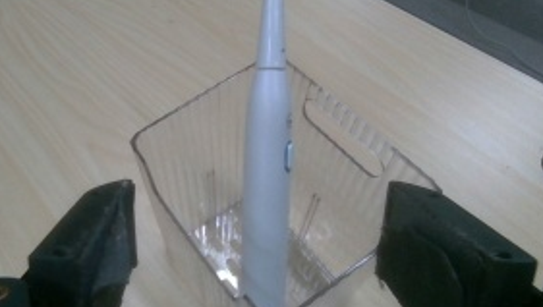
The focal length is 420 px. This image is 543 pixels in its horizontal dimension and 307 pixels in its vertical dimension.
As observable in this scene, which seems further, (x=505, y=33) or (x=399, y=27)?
(x=505, y=33)

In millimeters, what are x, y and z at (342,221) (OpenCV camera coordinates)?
(39, 38, 240)

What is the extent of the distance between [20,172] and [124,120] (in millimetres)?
90

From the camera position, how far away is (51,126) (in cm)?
32.7

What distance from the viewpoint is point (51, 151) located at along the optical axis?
31.0cm

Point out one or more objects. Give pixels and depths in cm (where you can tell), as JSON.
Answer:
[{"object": "white electric toothbrush", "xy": [267, 170], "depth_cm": 20.7}, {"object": "clear ribbed plastic bin", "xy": [339, 215]}]

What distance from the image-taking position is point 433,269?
0.082 meters

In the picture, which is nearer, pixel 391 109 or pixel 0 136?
pixel 0 136

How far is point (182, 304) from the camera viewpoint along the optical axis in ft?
0.817

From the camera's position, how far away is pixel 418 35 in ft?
1.490

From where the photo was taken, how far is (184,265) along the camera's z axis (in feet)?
0.736

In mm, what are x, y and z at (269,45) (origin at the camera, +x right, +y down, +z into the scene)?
(-2, -52, 207)

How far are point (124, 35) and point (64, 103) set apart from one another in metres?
0.104

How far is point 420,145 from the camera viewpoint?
35.5 cm

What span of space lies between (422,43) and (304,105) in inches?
10.76

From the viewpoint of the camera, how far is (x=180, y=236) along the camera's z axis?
192 millimetres

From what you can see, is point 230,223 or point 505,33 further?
point 505,33
